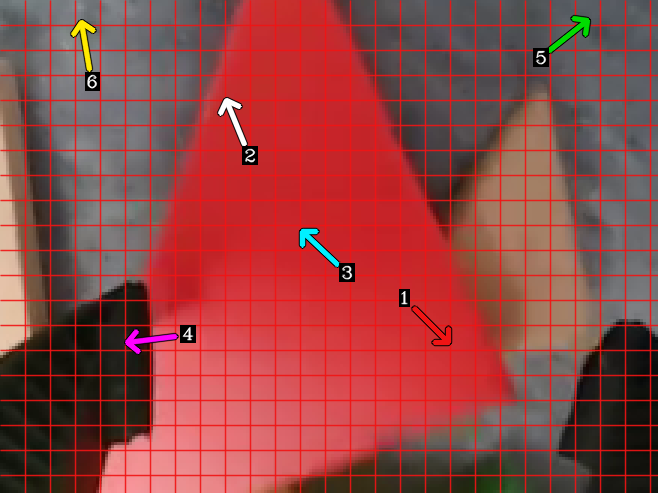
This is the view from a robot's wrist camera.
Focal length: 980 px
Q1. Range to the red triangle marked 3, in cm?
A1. 13.0 cm

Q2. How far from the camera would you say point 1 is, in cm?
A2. 13.1 cm

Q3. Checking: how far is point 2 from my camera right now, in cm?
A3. 12.9 cm

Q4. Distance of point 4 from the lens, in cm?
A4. 11.4 cm

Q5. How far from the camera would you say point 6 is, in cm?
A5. 13.0 cm

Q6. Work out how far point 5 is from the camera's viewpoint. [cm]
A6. 13.5 cm

